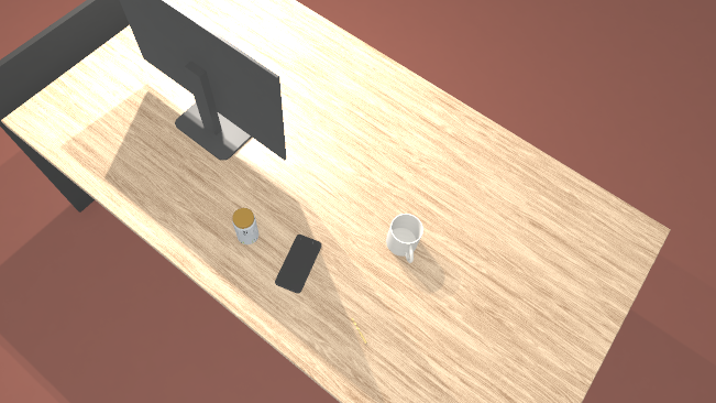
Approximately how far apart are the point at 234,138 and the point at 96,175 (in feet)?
1.357

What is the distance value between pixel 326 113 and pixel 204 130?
382 mm

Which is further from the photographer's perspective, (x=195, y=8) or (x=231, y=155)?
(x=195, y=8)

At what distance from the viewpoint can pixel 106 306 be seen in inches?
77.82

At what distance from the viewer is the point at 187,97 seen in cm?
166.4

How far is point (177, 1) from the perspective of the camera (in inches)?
72.61

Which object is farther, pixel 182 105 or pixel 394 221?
pixel 182 105

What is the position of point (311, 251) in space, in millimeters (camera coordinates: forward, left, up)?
(1454, 128, -138)

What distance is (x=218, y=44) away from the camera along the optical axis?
4.000 feet

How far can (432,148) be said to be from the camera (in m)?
1.648

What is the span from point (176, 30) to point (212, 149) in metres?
0.382

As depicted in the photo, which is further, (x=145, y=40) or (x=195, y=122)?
(x=195, y=122)

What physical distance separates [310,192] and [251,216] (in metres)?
0.239

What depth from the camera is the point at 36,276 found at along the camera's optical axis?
200.6 cm

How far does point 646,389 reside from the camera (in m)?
2.001

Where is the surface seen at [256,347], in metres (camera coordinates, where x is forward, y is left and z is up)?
(1.954, 0.377, -0.543)

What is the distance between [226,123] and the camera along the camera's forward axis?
1.618 m
